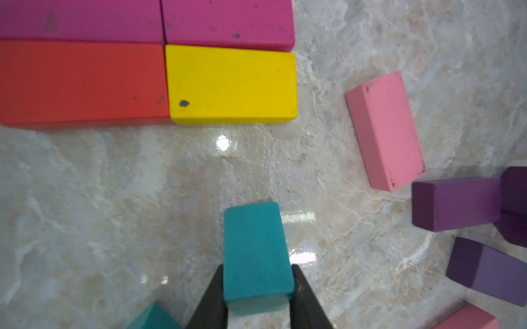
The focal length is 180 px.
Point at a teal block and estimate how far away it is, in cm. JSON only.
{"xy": [258, 281], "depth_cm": 7.8}
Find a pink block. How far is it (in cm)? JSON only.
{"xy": [377, 101], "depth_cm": 10.3}
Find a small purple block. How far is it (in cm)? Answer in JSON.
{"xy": [454, 203], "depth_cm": 11.7}
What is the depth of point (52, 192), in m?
0.084
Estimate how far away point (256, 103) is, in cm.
8.8
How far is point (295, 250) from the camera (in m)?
0.110
